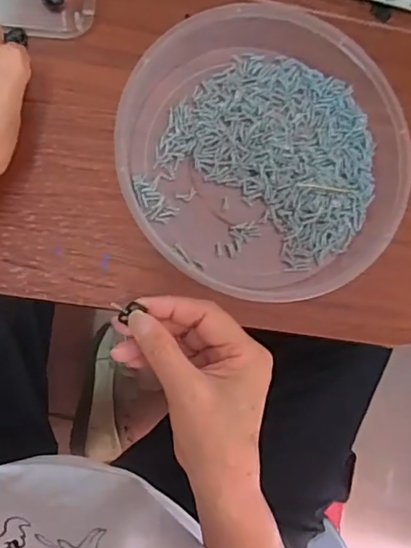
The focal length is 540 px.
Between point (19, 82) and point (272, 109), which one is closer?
point (19, 82)

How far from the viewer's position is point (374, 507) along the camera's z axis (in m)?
1.035

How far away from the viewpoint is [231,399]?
31.0 centimetres

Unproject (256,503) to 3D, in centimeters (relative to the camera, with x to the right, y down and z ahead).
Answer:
(3.0, 14.0, 32.2)

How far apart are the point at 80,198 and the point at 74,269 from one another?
60mm

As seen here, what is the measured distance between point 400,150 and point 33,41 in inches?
12.22

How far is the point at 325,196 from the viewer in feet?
1.577

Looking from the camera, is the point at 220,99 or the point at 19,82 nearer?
the point at 19,82

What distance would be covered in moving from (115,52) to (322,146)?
191 mm

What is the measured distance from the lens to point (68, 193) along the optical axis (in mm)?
439

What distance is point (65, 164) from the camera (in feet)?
1.453

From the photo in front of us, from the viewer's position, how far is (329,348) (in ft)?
1.783

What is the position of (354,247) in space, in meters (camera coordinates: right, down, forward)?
(0.120, -0.019, 0.474)

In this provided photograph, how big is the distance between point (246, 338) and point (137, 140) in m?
0.213

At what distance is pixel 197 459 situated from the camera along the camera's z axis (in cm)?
31.4

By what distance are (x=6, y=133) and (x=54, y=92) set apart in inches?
4.28

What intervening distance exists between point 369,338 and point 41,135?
323mm

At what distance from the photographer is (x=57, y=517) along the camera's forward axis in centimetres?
36.3

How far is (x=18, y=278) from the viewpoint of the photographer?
16.18 inches

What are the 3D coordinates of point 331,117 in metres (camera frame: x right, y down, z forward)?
(0.104, -0.130, 0.499)
